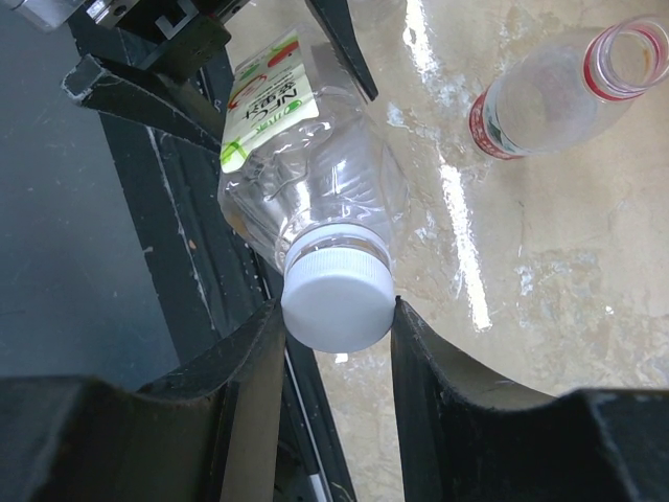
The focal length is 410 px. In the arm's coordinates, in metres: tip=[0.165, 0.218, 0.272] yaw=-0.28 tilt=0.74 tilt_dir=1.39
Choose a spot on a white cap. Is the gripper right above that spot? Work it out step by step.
White cap: pixel (337, 298)
Where the gripper would land: (338, 306)
Gap right in the picture: about 0.001 m
Gap up in the picture: about 0.007 m
Picture right, in the arm's axes = (cos(yaw), sin(yaw)) = (cos(-0.28), sin(-0.28)) = (0.961, -0.276)
Picture up, in the arm's axes = (-sin(yaw), cos(yaw)) = (0.276, 0.961)
Move = gap right * picture right + gap up * picture up = 0.001 * (0.961, -0.276) + 0.007 * (0.276, 0.961) = (0.003, 0.006) m
Goal = tip + move = (0.165, 0.218) + (0.003, 0.006) = (0.168, 0.224) m
Distance to move = sqrt(0.003^2 + 0.006^2) = 0.007 m
Lined up (within 0.02 m)? 0.007 < 0.02, so yes
